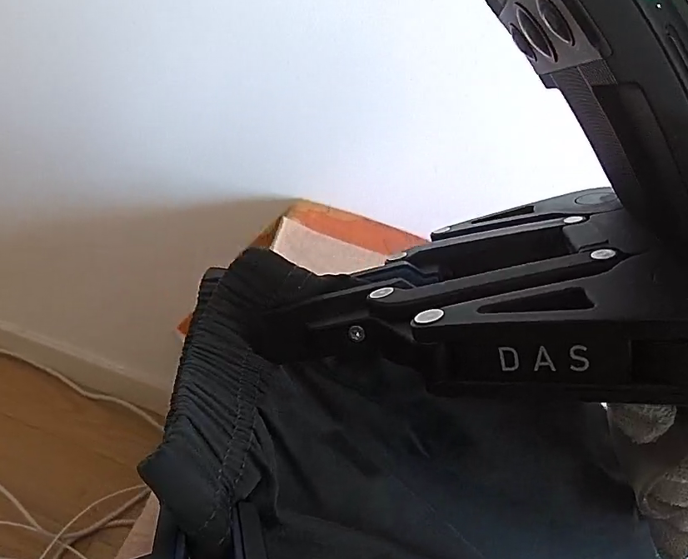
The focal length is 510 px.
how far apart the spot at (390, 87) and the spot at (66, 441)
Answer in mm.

The spot at (66, 441) lies at a distance from the spot at (390, 87) of about 532 mm.

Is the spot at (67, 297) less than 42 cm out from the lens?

No.

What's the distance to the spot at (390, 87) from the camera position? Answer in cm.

The estimated depth of the spot at (390, 87) from the camera is 43.8 cm.

